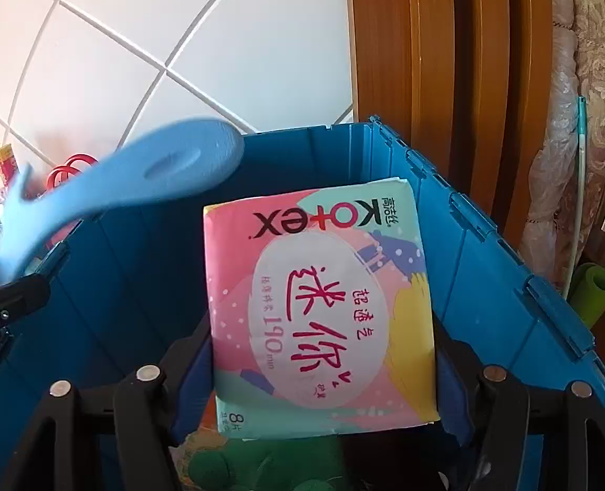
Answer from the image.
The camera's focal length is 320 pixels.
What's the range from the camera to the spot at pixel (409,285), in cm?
9.2 cm
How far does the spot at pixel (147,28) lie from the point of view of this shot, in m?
0.568 m
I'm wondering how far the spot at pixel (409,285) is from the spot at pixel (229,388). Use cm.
6.3 cm
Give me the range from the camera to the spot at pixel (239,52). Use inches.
24.7 in
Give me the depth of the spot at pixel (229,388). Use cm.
9.1 cm
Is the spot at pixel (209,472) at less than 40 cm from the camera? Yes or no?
yes
